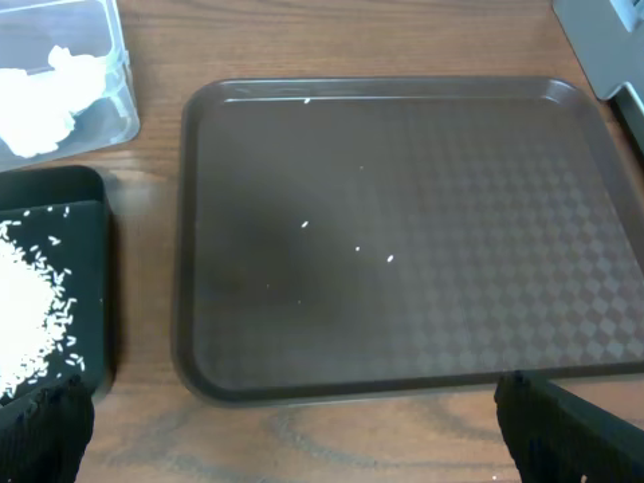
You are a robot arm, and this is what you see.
Can you tell how far the spot at pixel (54, 87) is from the camera, in inches? -> 12.6 inches
Find the distance between the spot at pixel (401, 443) and the camera. Use inches. -> 12.4 inches
At what distance from the camera does the spot at pixel (395, 302) appear, in inches? -> 13.9 inches
